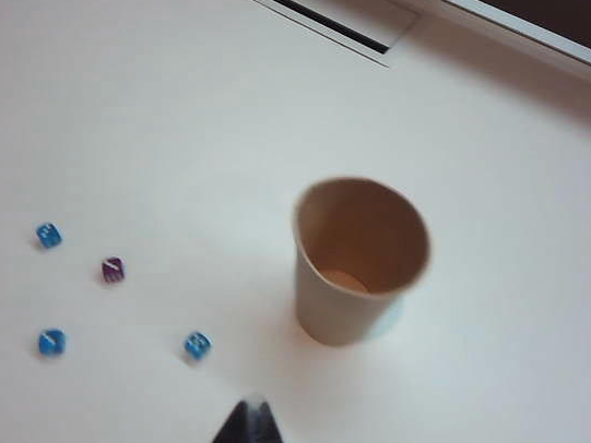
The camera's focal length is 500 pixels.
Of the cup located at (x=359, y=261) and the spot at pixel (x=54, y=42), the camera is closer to the cup located at (x=359, y=261).
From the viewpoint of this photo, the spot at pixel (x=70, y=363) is 12in away.
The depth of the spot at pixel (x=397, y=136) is 17in.
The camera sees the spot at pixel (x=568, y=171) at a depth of 17in.
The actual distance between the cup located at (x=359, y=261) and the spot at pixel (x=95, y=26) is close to 14in.
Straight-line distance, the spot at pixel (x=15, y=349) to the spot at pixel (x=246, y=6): 16in.
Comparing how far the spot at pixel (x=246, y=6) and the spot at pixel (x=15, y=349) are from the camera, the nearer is the spot at pixel (x=15, y=349).
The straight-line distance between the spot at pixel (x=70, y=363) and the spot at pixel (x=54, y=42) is 12in.
